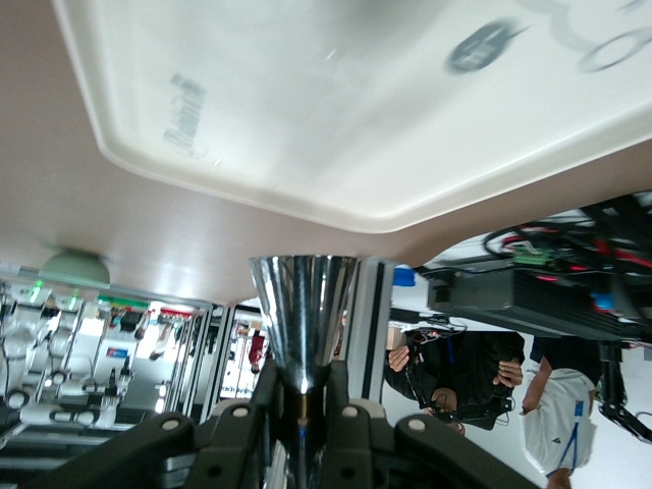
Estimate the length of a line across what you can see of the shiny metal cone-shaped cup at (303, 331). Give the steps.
Actual span ≈ 4.7 cm
Edge pixels: (303, 256), (303, 393)
Span in pixels = 393 - 256 = 137 px
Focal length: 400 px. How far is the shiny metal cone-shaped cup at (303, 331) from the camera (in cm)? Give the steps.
Depth = focal length · actual span / span in pixels = 400 · 4.7 / 137 = 13.7 cm
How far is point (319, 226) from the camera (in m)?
0.38
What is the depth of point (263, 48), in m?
0.16
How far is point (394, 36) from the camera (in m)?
0.14
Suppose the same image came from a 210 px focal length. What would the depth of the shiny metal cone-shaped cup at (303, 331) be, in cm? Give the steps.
Depth = focal length · actual span / span in pixels = 210 · 4.7 / 137 = 7.2 cm
